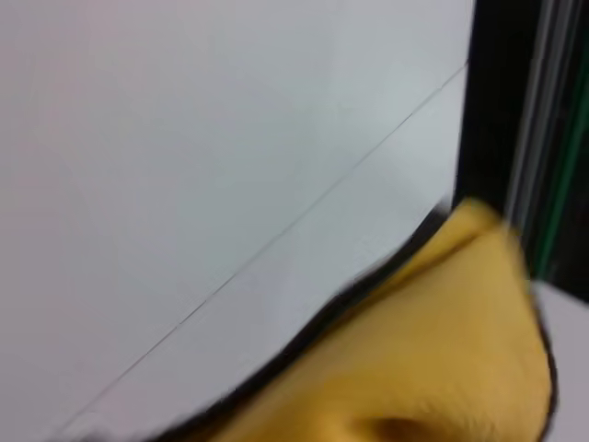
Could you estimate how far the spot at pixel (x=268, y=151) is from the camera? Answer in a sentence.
It's roughly 54 centimeters from the lens.
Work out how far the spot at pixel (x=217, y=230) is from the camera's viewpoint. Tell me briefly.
Somewhere near 54 centimeters.
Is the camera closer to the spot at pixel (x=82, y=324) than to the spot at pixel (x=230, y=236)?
Yep.
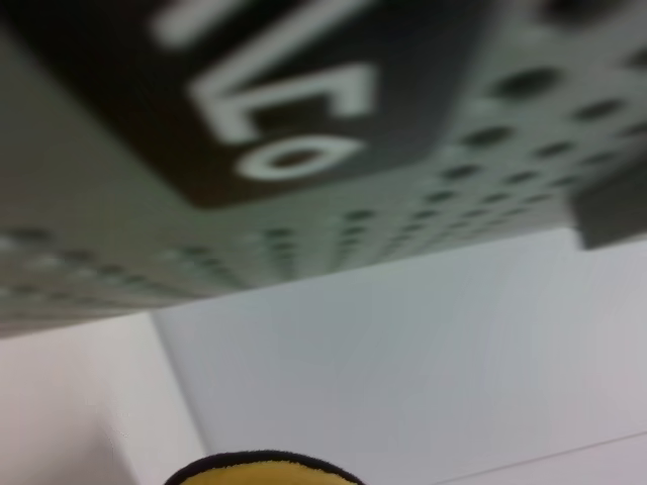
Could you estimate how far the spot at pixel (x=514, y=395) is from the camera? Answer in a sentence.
It's roughly 48 centimeters from the lens.
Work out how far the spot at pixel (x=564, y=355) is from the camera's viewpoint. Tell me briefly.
Somewhere near 47 centimeters.
